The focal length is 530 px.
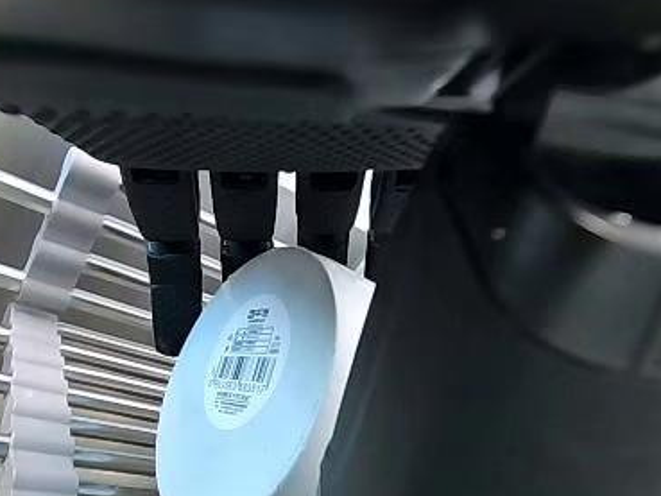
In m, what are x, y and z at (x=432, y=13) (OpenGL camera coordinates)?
(0.008, 0.019, -0.047)

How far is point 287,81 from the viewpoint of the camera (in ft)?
0.174

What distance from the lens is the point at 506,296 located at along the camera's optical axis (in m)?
0.049

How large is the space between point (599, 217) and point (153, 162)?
0.215 ft

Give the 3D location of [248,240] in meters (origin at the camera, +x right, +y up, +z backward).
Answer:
(-0.024, 0.002, -0.154)

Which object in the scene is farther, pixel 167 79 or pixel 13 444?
pixel 13 444

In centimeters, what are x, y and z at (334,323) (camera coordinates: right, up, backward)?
(0.0, -1.3, -9.5)

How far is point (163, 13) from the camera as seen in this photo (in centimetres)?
4.6

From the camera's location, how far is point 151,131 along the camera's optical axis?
76 mm

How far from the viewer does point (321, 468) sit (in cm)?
6.6

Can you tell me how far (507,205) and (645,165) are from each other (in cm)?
1.5

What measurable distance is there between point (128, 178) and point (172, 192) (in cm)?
1.1

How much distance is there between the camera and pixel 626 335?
0.156ft

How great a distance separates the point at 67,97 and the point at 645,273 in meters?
0.056

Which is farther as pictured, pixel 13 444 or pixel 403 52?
pixel 13 444

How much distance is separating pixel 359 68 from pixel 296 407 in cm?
5.2

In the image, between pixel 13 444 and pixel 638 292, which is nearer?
pixel 638 292

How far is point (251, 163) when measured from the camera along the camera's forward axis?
8.6 cm

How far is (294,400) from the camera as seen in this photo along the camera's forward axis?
3.55 inches

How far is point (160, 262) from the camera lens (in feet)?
0.492
